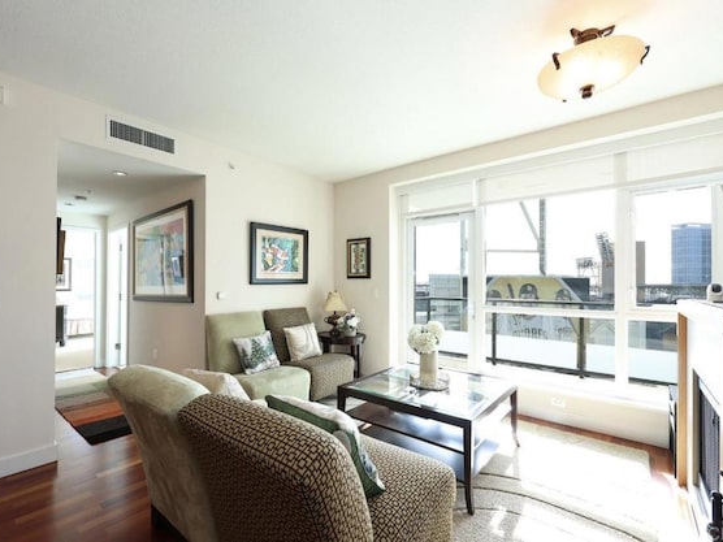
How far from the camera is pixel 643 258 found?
2918 millimetres

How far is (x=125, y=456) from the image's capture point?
2448 millimetres

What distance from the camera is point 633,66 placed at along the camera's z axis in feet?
5.77

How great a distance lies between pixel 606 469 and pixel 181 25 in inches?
148

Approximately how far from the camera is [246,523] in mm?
1066

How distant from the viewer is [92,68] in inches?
85.4

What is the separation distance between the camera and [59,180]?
3.47 metres

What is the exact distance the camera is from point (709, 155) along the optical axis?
262 cm

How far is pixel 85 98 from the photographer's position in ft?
8.32

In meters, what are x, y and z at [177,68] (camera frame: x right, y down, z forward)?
(-1.18, -1.30, 2.18)

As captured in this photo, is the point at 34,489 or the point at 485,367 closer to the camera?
the point at 34,489

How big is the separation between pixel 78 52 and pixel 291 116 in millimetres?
1372

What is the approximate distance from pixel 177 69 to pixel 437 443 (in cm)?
286

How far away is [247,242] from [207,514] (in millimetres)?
2767

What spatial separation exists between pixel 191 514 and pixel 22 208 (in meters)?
2.32

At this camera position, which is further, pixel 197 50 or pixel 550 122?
pixel 550 122

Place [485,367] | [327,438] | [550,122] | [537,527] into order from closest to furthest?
[327,438] < [537,527] < [550,122] < [485,367]

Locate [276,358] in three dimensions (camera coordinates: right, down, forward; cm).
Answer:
(-85, 87, 341)

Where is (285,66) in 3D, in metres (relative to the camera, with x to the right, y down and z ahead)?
(-0.48, -1.29, 2.17)

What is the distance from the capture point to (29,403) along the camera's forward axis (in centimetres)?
231

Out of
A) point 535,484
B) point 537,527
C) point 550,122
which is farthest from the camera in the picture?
point 550,122

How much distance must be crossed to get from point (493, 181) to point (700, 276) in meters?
1.82

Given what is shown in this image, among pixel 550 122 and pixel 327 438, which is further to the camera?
pixel 550 122
